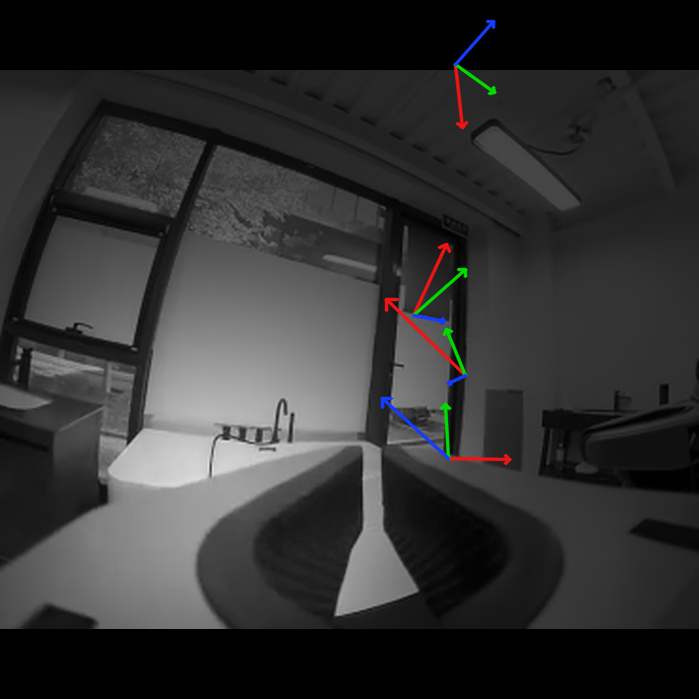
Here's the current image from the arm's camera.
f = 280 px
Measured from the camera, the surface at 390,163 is 2.87 m away.
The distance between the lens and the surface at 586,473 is 2.67 m.
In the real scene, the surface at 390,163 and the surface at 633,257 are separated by 3.61 m, point to point.
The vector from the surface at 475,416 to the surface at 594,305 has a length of 2.37 m.
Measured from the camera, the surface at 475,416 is 3.66 m away.
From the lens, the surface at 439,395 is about 3.72 m away.
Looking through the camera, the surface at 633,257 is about 2.72 m away.
